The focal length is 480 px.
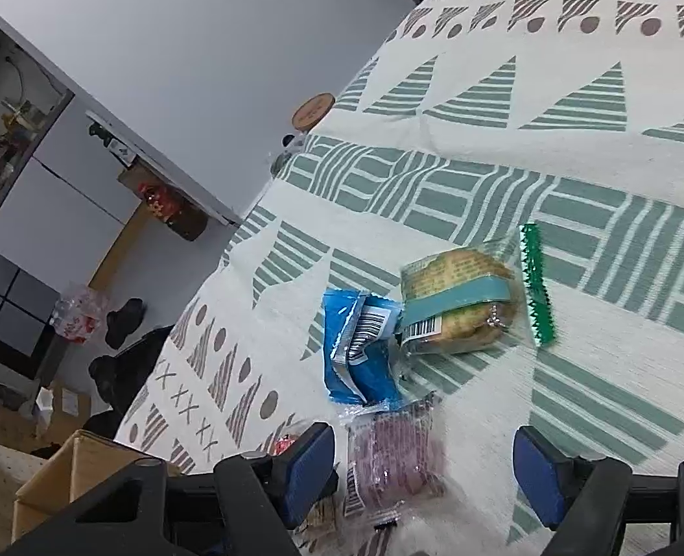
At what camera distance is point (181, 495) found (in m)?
0.084

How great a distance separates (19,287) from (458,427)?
3067 millimetres

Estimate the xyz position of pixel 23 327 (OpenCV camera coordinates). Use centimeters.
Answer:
(-203.0, 26.0, 254.8)

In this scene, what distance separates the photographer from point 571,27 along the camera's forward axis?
27.1 cm

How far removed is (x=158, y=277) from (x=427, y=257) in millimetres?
1757

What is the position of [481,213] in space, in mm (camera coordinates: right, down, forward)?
(72, -34, 243)

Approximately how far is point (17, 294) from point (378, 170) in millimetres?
2966

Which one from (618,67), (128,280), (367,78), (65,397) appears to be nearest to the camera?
(618,67)

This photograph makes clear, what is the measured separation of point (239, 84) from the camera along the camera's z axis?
4.093ft

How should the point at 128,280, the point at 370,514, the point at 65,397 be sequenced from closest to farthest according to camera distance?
the point at 370,514, the point at 65,397, the point at 128,280

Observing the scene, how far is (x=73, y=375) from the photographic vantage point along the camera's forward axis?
2.027 meters

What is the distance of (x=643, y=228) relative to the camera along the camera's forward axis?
0.564 feet

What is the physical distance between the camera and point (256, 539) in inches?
2.51

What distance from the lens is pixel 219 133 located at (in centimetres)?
126.4

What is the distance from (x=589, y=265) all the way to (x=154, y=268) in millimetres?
1930

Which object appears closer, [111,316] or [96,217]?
[111,316]

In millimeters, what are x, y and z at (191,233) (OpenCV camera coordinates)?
(-554, -167, 1712)

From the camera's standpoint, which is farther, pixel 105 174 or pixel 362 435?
pixel 105 174

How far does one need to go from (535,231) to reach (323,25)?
4.361 ft

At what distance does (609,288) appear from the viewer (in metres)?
0.172

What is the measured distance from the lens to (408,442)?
0.183 metres

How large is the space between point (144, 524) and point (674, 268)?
187 millimetres

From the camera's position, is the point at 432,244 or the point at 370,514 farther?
the point at 432,244
